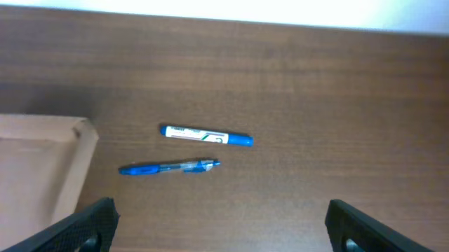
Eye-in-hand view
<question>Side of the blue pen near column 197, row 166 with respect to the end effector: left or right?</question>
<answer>Left.</answer>
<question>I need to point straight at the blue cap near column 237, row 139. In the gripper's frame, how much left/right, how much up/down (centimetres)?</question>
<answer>2.1 cm right and 9.3 cm down.</answer>
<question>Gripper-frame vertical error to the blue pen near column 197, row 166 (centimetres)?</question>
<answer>12.3 cm down.</answer>
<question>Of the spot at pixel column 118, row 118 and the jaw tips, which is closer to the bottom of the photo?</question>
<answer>The jaw tips.</answer>
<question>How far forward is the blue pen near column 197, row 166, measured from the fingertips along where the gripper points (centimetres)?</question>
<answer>20.7 cm.</answer>
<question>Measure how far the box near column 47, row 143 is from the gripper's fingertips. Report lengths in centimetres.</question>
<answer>27.4 cm.</answer>
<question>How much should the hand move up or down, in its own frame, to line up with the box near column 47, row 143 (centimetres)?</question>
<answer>6.1 cm down.</answer>
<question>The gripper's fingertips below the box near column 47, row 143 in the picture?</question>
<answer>Yes.</answer>
